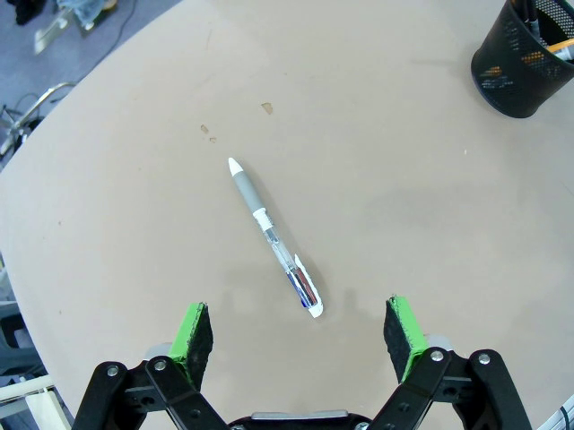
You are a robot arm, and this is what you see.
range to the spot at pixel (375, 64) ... 25.4 cm
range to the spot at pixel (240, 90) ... 26.8 cm
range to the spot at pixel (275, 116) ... 26.0 cm
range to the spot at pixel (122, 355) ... 25.7 cm
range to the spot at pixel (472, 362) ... 8.8 cm
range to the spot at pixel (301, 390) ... 23.3 cm
